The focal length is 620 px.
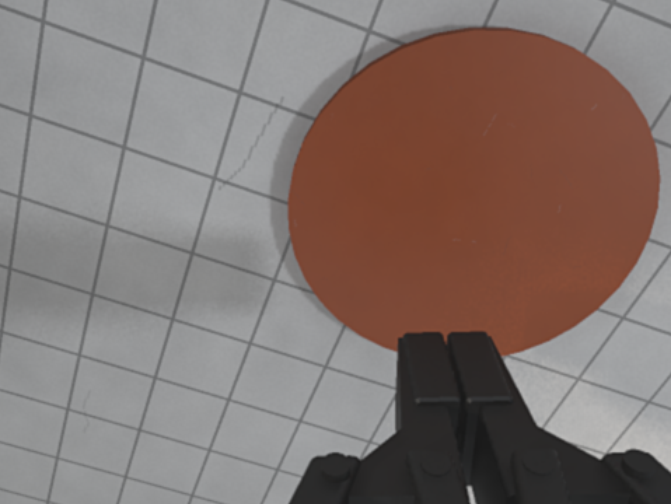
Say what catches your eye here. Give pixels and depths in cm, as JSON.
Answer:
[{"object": "coaster", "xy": [474, 191], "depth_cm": 15.2}]

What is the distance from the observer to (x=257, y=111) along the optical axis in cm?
14.7

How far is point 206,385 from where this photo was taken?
0.190 metres

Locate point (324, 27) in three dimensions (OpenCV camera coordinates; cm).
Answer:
(-0.3, -5.0, 13.8)

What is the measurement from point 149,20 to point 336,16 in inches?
1.66

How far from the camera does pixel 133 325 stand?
0.180 m

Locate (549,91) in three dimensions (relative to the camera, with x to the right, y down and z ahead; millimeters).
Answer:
(48, -36, 139)

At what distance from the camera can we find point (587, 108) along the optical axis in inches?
5.56

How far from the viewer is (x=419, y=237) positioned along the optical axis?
0.158 metres

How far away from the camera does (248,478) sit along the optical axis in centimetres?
20.9

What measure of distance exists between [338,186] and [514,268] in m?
0.051

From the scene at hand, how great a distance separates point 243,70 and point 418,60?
0.040 metres

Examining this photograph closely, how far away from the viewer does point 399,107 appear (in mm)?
142

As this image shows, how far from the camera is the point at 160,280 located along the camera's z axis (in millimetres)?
172
